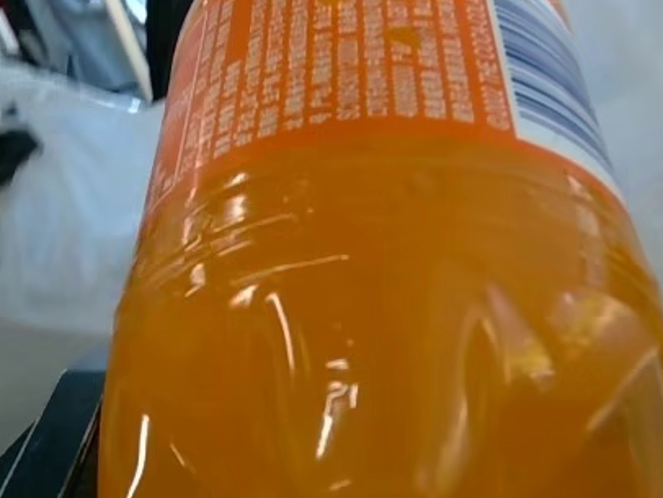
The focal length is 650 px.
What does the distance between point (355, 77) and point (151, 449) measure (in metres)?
0.042

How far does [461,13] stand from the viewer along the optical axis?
75 millimetres

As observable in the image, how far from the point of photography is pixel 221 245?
0.206 feet

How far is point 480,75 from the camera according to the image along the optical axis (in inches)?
2.74

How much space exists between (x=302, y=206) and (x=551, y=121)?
1.15 inches

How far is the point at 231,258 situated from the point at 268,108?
17 millimetres

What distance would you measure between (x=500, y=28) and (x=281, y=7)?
0.025 m

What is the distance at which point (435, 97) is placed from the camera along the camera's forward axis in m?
0.066

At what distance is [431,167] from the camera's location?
0.062m

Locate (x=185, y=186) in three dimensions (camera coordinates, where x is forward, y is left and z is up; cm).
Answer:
(6.9, 1.6, 0.7)

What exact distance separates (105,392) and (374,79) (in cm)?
4.2

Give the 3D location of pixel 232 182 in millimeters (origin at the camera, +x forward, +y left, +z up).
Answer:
(66, 10, 7)

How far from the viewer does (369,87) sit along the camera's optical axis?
0.067 metres

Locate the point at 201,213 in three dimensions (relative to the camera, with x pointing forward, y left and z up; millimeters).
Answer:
(66, 13, 4)

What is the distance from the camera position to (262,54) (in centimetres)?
7.4

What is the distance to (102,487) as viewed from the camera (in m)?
0.061

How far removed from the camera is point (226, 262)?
62mm
